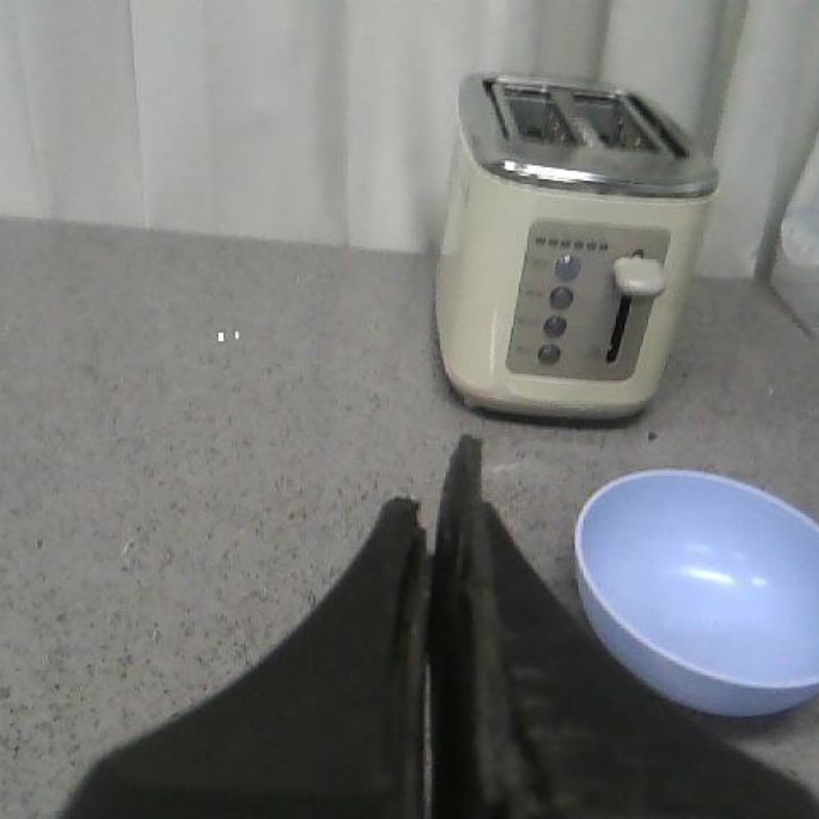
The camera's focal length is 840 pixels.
1. wrist view, how much up or down to line the jaws with the toaster seen at (579, 188) (centimeters)?
0.5 centimeters up
2. How much reach is still needed along the approach axis to get level with the toaster seen at (579, 188) (centimeters)?
37.2 centimeters
3. In gripper-forward terms, how far away is the blue bowl seen at (731, 604) from the tips (centimeters)?
26.4 centimeters
